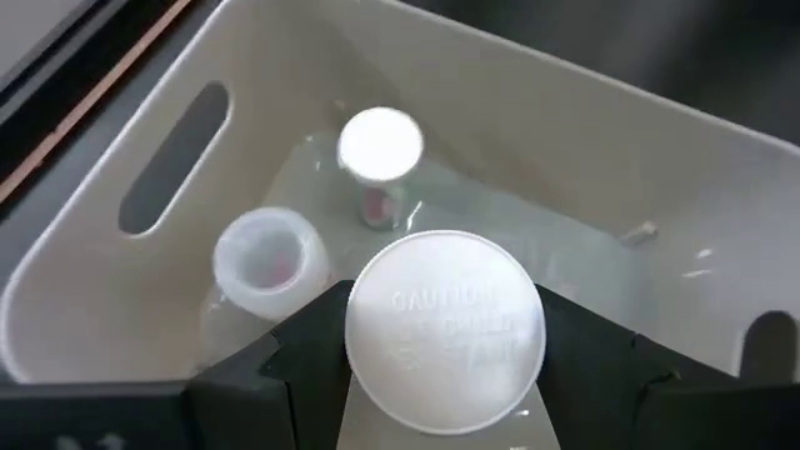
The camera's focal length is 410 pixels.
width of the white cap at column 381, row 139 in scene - 1.1 inches
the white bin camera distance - 5.5 inches
